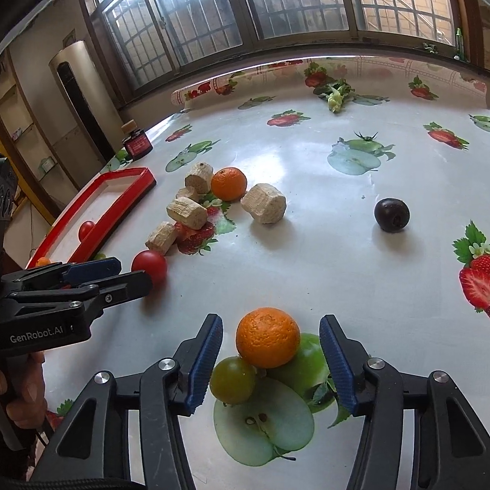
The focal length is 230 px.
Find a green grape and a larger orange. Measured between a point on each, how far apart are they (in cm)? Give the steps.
Green grape: at (233, 376), depth ≈ 10.7 cm
Larger orange: at (267, 332), depth ≈ 11.0 cm
Offset across the image ≈ 2.9 cm
Depth offset = 11.0 − 10.7 = 0.3 cm
Total distance = √(offset across the image² + depth offset²) = √(2.9² + 0.3²) = 2.9 cm
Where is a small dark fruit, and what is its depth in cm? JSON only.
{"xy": [392, 215], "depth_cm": 15.2}
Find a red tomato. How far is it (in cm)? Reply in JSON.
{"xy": [147, 261], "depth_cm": 17.1}
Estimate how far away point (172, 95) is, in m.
0.509
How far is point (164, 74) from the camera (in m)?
1.266
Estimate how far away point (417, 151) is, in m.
0.224
